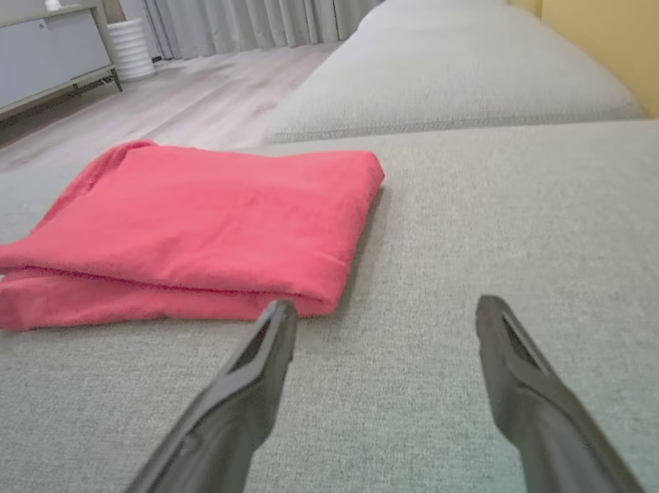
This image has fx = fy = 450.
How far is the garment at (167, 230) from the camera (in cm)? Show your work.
Real size ≈ 19.3 cm
Edges: (24, 237), (366, 222)
Size in the image = sqrt((366 - 24)^2 + (237 - 222)^2) = 342 px
Distance from the camera = focal length * real size / size in the image = 450 * 19.3 / 342 = 25.4 cm
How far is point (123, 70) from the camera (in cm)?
294.9
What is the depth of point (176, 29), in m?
3.542
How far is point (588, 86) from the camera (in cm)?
60.7
